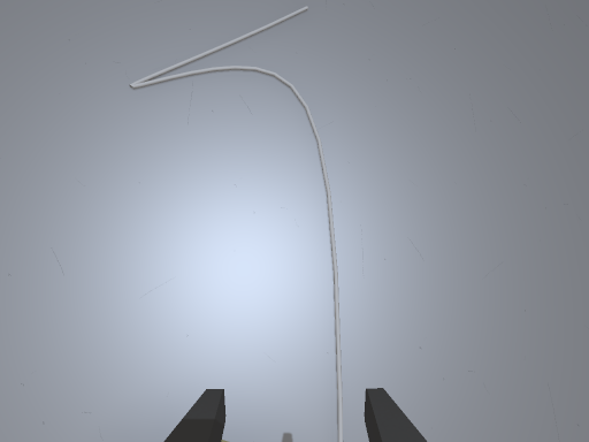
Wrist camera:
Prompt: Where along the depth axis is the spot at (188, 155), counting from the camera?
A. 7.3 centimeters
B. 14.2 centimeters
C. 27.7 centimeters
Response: C

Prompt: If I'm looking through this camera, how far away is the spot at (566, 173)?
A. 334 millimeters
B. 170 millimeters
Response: A

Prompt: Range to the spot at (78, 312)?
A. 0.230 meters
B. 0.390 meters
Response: A

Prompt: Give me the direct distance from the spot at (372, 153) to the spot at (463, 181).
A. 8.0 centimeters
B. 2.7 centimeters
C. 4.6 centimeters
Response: A

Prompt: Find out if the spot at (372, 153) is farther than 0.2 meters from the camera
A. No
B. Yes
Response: B

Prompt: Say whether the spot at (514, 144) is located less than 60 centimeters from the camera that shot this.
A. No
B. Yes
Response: B

